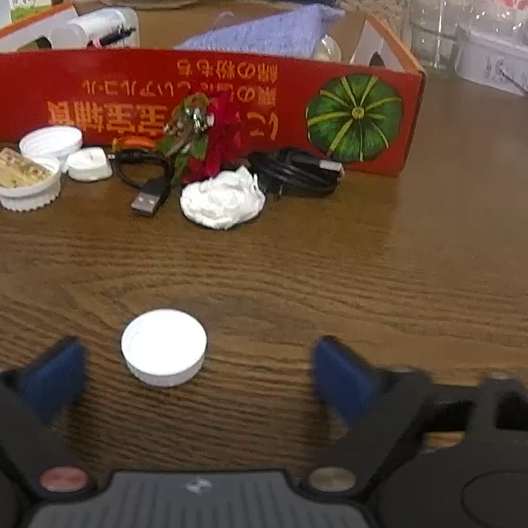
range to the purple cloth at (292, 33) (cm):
27.5
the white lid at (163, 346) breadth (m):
0.030
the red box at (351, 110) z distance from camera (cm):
25.3
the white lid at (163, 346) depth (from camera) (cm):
15.8
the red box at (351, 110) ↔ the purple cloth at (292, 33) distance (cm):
6.9
